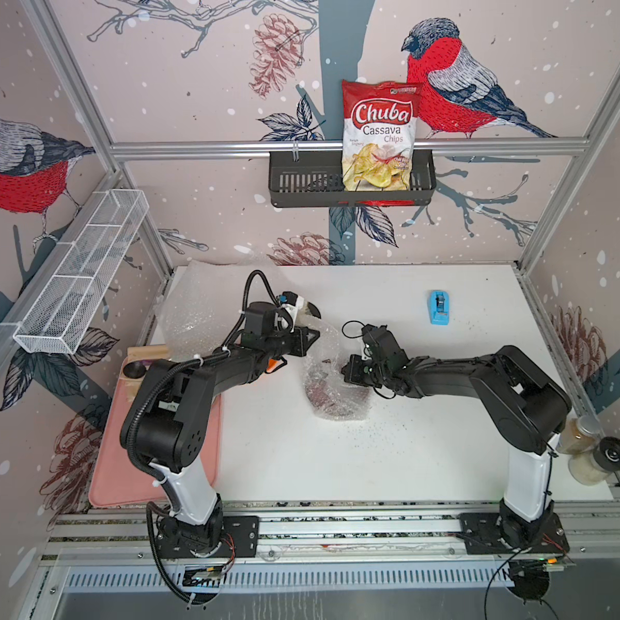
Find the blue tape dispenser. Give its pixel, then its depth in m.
(440, 304), 1.081 m
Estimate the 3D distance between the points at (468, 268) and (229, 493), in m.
0.96
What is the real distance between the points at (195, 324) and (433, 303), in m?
0.67
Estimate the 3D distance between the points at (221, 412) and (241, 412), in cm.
4.8
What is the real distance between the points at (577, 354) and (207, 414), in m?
0.99
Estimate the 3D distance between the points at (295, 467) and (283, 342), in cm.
28.4
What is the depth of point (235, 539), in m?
0.74
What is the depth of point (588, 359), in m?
0.98
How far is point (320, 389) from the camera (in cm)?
93.2
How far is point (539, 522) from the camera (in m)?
0.63
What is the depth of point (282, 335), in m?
0.84
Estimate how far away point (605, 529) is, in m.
0.77
